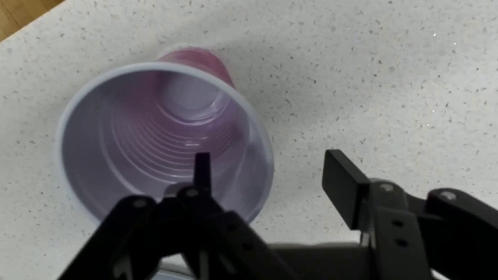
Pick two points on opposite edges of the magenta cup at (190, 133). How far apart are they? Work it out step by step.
True size ≈ 8.6 cm
Edge pixels: (57, 132), (267, 135)
Apparent size = √((267 - 57)² + (135 - 132)²) = 210 px
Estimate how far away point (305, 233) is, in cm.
30.2
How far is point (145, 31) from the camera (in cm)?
23.3
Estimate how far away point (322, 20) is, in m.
0.223
